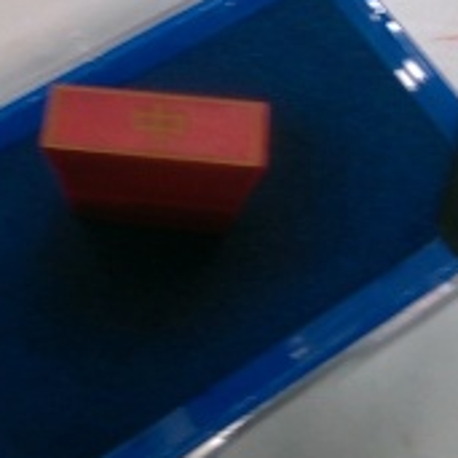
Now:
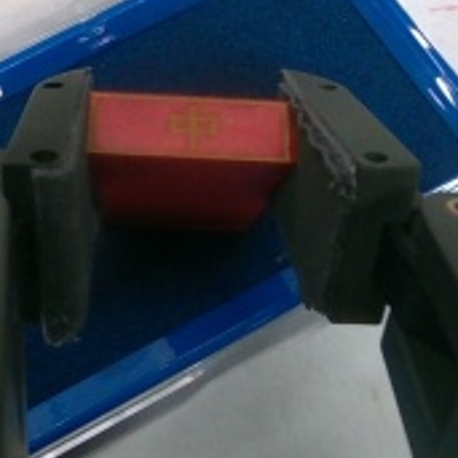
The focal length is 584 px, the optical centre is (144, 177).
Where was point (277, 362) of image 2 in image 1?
[304, 413]
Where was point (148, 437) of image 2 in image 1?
out of view
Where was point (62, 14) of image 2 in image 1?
[58, 49]
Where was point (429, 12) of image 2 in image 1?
[432, 42]
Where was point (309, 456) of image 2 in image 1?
out of view
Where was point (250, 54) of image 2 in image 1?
[263, 93]
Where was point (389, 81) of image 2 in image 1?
[405, 119]
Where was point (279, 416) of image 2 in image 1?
out of view
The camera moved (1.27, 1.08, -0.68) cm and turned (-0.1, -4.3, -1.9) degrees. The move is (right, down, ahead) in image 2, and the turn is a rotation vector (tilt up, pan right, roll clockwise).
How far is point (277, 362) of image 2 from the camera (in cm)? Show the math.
Same point in image 1: (304, 413)
Lens distortion: small
Without the rotation = (304, 413) rotated by (0.1, 4.3, 1.9) degrees = (344, 423)
Shift in x = 344 - 277 = 67 px
Pixels from centre = 344 - 144 = 200 px
Depth = (focal length * move right - pixels from centre * move ahead) / shift = (584 * 1.27 - 200 * (-0.68)) / 67 = (741.68 - (-136)) / 67 = 877.68 / 67 = 13.1 cm
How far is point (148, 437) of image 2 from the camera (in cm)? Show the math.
Same point in image 1: out of view, so can't triangulate
Depth ≈ 12.7 cm
